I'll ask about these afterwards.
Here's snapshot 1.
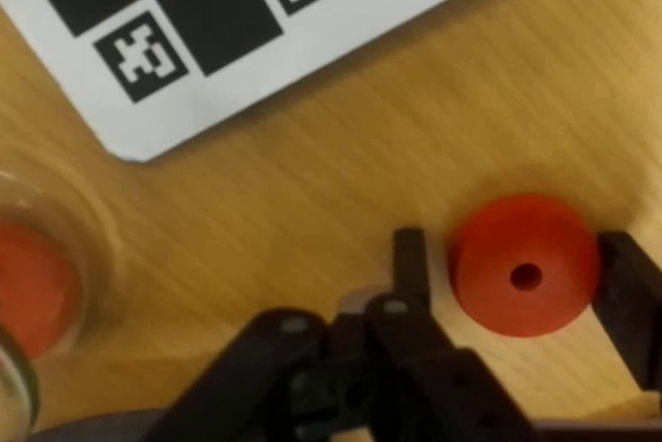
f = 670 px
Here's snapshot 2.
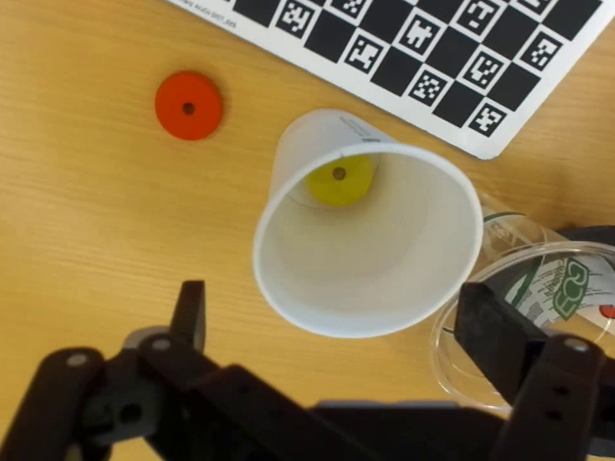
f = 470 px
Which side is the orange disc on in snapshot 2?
left

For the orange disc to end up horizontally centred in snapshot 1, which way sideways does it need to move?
left

